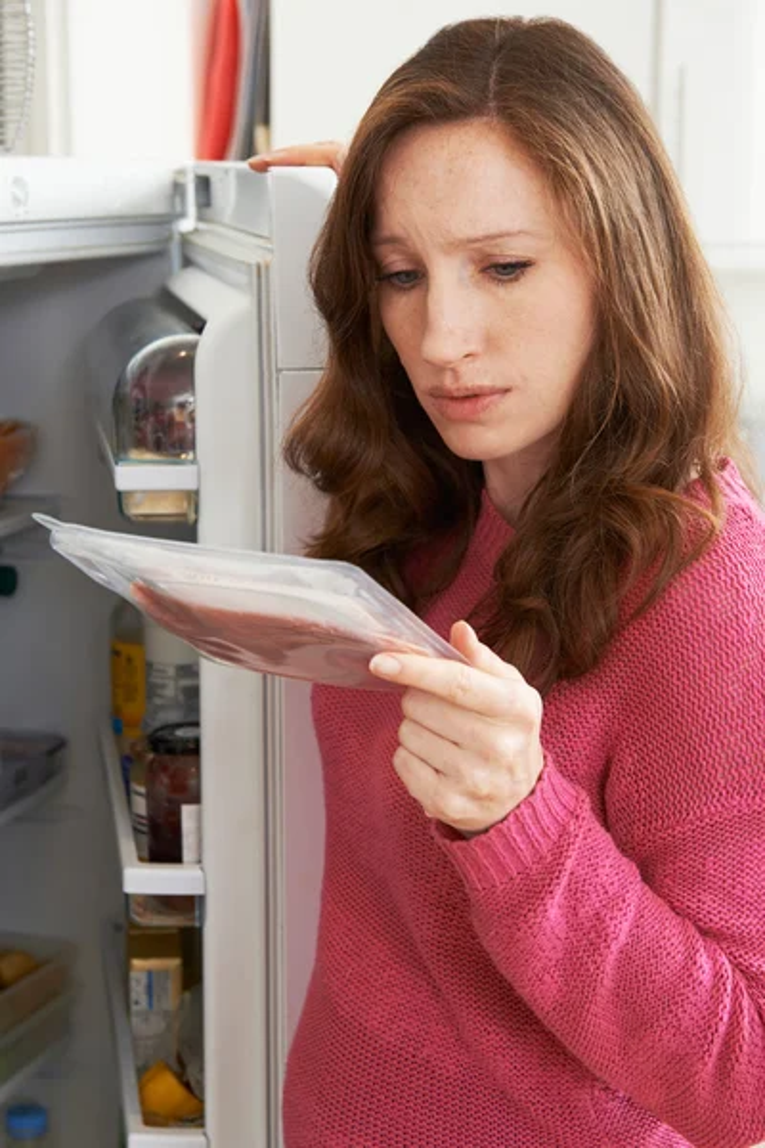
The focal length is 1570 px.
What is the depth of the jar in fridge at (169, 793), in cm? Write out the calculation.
Edges: (171, 724), (171, 863)
Physical size ≈ 14.0 cm
Size in pixels = 863 − 724 = 139 px
Distance = focal length × physical size ÷ size in pixels = 1570 × 14.0 ÷ 139 = 158.1 cm
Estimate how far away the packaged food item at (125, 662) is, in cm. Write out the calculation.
Edges: (127, 604), (127, 739)
Physical size ≈ 17.2 cm
Size in pixels = 739 − 604 = 135 px
Distance = focal length × physical size ÷ size in pixels = 1570 × 17.2 ÷ 135 = 200.0 cm
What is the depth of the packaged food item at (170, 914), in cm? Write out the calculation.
Edges: (128, 911), (202, 912)
Physical size ≈ 7.6 cm
Size in pixels = √((202 − 128)² + (912 − 911)²) = 74 px
Distance = focal length × physical size ÷ size in pixels = 1570 × 7.6 ÷ 74 = 161.2 cm
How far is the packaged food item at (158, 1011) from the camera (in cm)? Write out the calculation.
Edges: (152, 930), (152, 1065)
Physical size ≈ 14.9 cm
Size in pixels = 1065 − 930 = 135 px
Distance = focal length × physical size ÷ size in pixels = 1570 × 14.9 ÷ 135 = 173.3 cm
